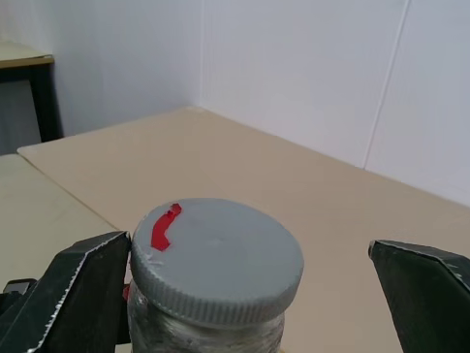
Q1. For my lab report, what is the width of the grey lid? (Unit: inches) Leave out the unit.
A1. 1.5

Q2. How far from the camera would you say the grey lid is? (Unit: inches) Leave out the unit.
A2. 3.2

